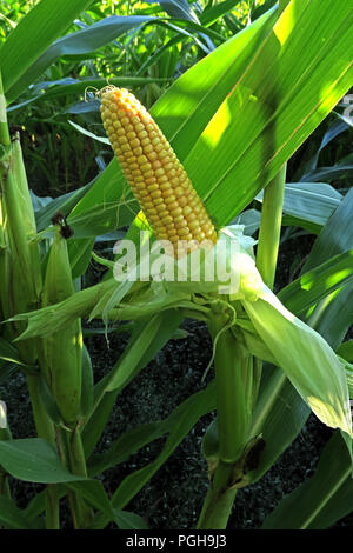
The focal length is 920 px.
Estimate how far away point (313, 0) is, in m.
0.830
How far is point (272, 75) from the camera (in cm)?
86.7
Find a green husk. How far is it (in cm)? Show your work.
Position in the image: (62, 341)
Opposite edges: (58, 228), (67, 424)
Size in the image = √((67 − 58)² + (424 − 228)²) = 196 px
Physical size ≈ 22.2 cm
Depth = focal length × physical size / size in the image = 920 × 22.2 / 196 = 104.2 cm
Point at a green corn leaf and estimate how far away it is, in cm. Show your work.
Position in the image: (172, 442)
Opposite edges: (98, 527), (214, 382)
Size in the image = √((214 − 98)² + (527 − 382)²) = 186 px
Physical size ≈ 23.8 cm
Depth = focal length × physical size / size in the image = 920 × 23.8 / 186 = 117.7 cm
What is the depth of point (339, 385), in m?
0.877
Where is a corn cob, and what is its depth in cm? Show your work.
Position in the image: (153, 171)
Opposite edges: (106, 87), (199, 242)
Size in the image = √((199 − 106)² + (242 − 87)²) = 181 px
Physical size ≈ 17.2 cm
Depth = focal length × physical size / size in the image = 920 × 17.2 / 181 = 87.4 cm
